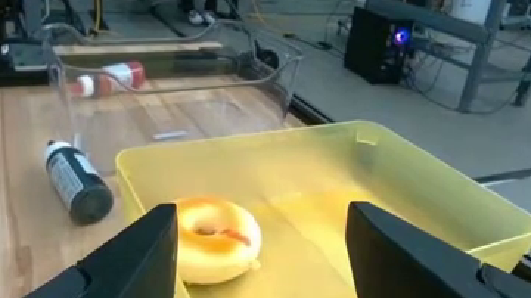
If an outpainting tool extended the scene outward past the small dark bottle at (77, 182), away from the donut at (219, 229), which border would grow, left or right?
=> left
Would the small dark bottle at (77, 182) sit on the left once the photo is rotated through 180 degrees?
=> no
